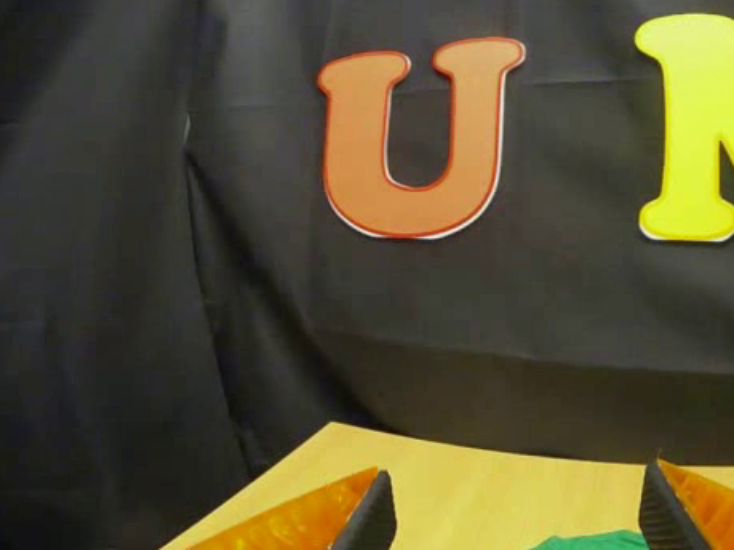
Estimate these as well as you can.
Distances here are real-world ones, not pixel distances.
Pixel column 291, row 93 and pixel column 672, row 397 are 67.5 centimetres apart.
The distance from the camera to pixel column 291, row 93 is 69.1 centimetres.
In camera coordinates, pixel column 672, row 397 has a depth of 48.8 centimetres.
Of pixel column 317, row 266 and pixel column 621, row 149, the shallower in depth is pixel column 621, row 149.
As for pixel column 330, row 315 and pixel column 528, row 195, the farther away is pixel column 330, row 315.
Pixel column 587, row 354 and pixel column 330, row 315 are 34.1 centimetres apart.
